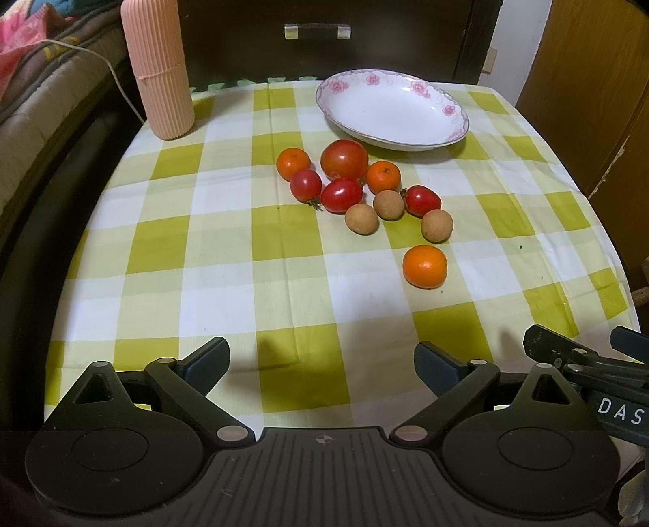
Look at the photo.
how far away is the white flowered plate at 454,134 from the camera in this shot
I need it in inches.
11.5 in.
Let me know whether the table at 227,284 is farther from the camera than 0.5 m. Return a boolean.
False
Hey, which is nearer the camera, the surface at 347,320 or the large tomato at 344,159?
The surface at 347,320.
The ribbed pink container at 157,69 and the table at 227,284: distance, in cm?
23.5 cm.
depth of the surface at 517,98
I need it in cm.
76.1 cm.
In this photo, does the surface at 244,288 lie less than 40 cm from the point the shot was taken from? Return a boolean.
True
